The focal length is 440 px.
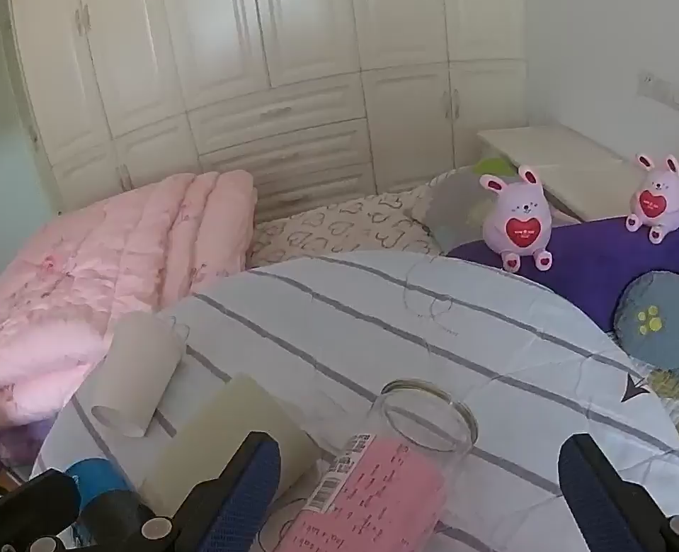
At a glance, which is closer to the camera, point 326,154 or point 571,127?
point 571,127

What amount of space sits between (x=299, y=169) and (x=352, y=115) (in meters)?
0.336

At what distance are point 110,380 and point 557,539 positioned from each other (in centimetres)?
33.4

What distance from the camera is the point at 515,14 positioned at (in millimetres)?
1614

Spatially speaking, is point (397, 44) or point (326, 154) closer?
point (397, 44)

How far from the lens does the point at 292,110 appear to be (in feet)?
5.928

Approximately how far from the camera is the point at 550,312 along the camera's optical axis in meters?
0.345

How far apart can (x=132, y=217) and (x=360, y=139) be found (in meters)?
1.069

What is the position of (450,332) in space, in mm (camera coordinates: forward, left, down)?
(351, -92, 47)

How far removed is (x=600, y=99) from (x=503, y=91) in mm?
617

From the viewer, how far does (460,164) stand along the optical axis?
1999 millimetres

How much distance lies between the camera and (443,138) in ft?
6.326

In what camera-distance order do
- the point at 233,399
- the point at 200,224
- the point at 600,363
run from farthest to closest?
the point at 200,224 > the point at 600,363 > the point at 233,399

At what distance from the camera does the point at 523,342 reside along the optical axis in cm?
32.4

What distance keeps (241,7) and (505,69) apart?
119.7 cm

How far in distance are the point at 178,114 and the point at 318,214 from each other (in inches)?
32.62

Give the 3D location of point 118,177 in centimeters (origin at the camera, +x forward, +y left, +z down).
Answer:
(185.5, 106.0, -48.2)

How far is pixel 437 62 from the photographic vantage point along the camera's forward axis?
1742 mm

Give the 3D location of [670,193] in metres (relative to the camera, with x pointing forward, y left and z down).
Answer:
(0.607, -0.578, -0.170)

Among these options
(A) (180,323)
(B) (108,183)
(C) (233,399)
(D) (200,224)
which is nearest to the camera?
(C) (233,399)

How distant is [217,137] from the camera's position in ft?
6.000

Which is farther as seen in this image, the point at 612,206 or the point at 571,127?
the point at 571,127

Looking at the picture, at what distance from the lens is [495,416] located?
10.75 inches
